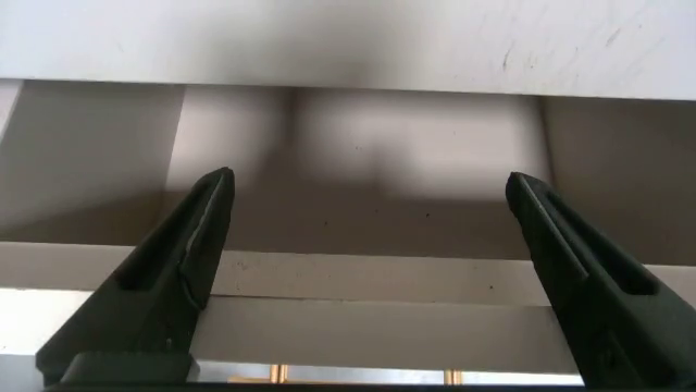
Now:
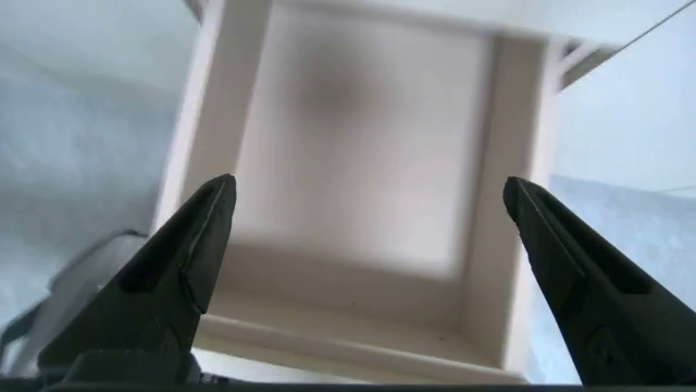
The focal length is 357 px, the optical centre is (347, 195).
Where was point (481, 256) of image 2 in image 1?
out of view
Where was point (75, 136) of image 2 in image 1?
out of view
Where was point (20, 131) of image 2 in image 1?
out of view
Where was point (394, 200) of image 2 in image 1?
out of view
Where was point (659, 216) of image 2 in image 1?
out of view
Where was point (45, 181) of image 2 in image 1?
out of view
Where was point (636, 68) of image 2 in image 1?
out of view
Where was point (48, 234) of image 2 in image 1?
out of view
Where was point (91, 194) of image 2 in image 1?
out of view
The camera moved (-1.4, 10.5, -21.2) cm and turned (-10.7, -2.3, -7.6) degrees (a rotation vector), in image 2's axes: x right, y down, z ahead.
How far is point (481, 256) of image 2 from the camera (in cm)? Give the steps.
In image 1: out of view, so can't triangulate
Estimated depth ≈ 41.6 cm
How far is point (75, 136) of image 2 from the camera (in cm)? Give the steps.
In image 1: out of view, so can't triangulate
Estimated depth ≈ 86.1 cm
